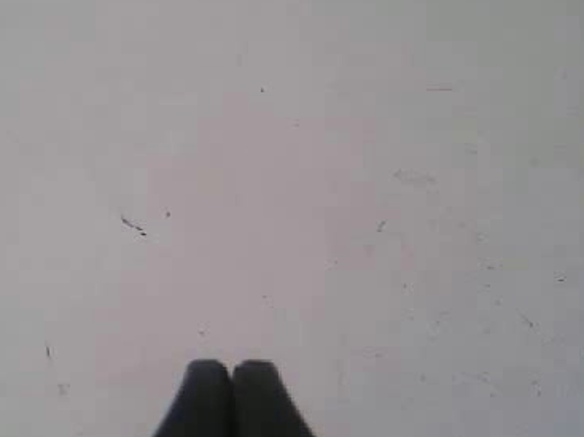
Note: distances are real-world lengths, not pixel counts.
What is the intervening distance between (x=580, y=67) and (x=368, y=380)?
0.283 metres

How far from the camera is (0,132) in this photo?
344 millimetres

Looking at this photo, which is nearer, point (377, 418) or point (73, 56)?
point (377, 418)

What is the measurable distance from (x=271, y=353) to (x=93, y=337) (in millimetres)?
66

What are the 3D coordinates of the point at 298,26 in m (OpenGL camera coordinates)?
(0.004, 0.113, -0.460)

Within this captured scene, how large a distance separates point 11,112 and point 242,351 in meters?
0.163

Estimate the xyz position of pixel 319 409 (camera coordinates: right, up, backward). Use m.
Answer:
(0.009, -0.068, -0.281)

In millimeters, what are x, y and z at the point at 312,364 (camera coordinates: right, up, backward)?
(7, -54, -293)

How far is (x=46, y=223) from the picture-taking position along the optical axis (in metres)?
0.312

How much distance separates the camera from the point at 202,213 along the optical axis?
0.333 metres

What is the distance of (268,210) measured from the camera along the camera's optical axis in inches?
13.49

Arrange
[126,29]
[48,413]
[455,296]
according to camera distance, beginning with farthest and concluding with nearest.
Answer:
[126,29], [455,296], [48,413]

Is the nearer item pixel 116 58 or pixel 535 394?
pixel 535 394

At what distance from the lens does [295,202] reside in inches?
13.75

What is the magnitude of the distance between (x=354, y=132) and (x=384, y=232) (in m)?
0.068

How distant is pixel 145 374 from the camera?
10.83 inches

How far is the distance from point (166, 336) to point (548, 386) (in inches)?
5.76

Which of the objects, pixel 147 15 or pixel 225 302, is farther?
pixel 147 15

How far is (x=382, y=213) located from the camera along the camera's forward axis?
1.170ft

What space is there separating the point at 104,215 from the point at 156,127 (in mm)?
64

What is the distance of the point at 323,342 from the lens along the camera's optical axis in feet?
0.988

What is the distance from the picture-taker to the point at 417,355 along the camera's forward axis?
0.307 meters

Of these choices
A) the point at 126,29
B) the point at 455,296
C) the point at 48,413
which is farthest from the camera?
the point at 126,29
